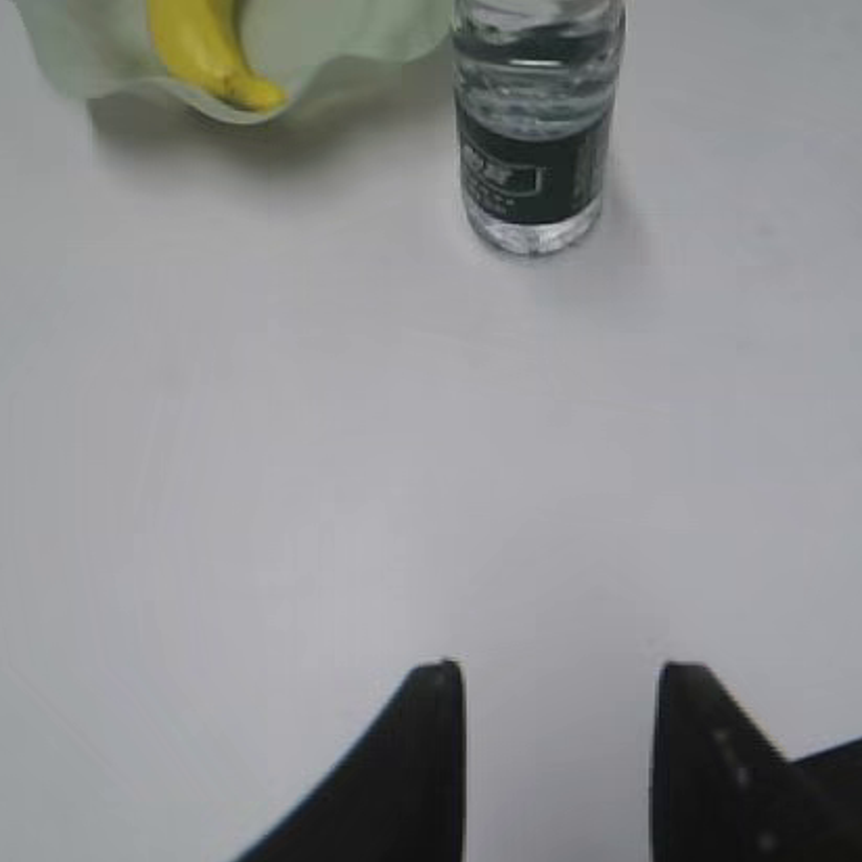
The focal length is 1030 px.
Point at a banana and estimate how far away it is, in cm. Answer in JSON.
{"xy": [193, 30], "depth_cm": 43.1}
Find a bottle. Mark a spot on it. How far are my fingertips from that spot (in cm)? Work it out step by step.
Where the fingertips would meet: pixel (559, 766), depth ≈ 12.0 cm
Bottle: pixel (538, 59), depth ≈ 33.0 cm
Forward = object depth - fingertip depth = 33.0 - 12.0 = 21.0 cm
Right of the fingertips ≈ -0.2 cm
Down from the fingertips ≈ -16.4 cm
Straight-line distance = sqrt(forward^2 + right^2 + down^2) = sqrt(21.0^2 + (-0.2)^2 + (-16.4)^2) = 26.6 cm
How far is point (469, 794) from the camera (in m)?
0.354
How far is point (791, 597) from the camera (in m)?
0.382
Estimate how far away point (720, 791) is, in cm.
8.8
